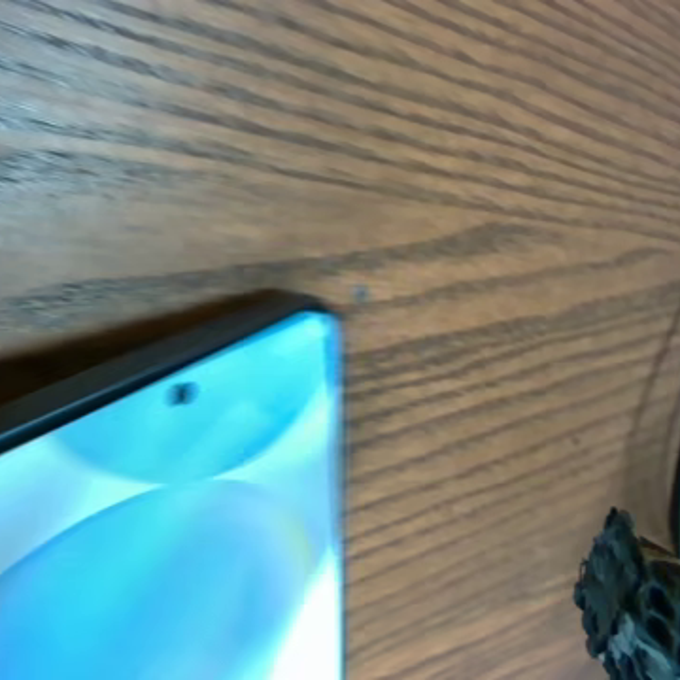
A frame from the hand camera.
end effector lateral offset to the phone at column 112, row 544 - 2.8 centimetres left
